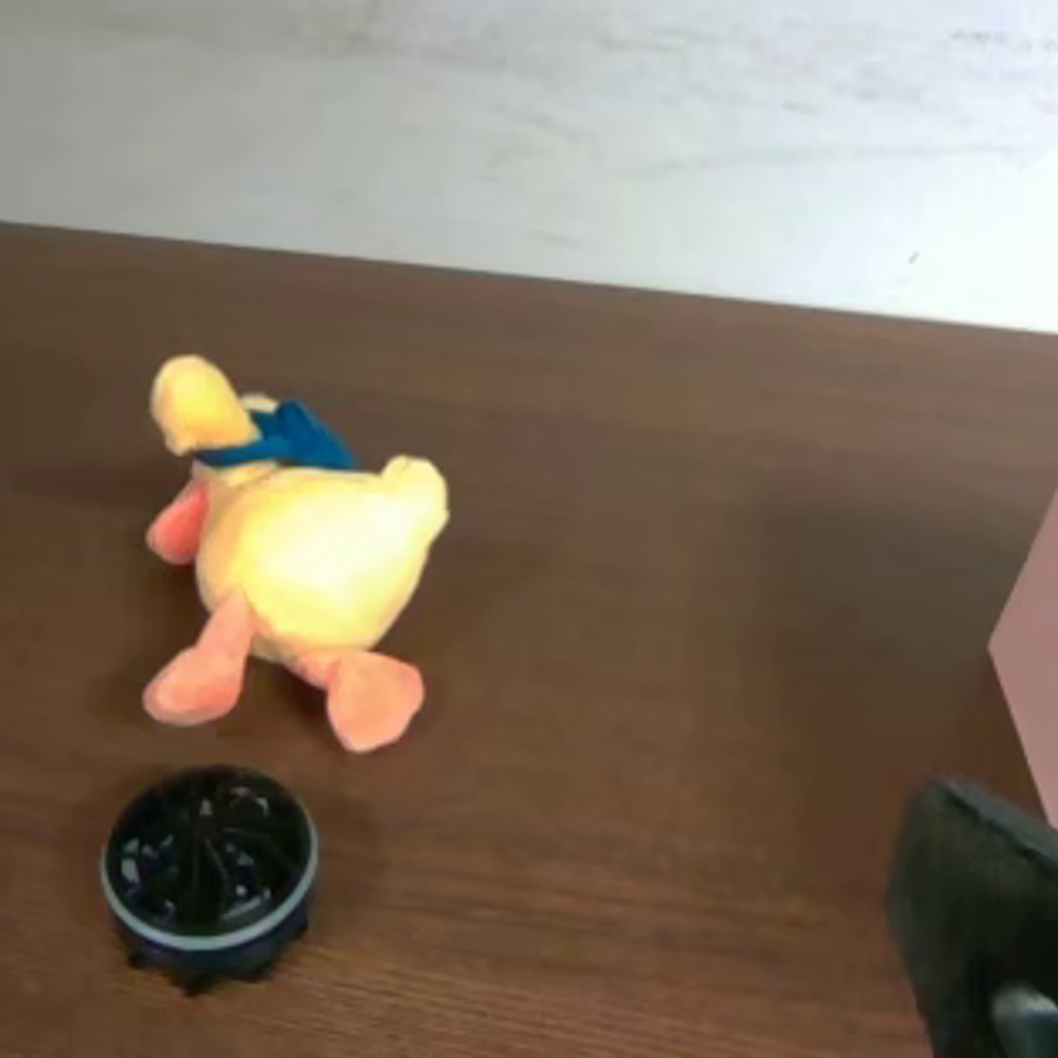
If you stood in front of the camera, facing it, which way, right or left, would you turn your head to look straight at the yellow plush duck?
right
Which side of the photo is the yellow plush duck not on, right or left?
right
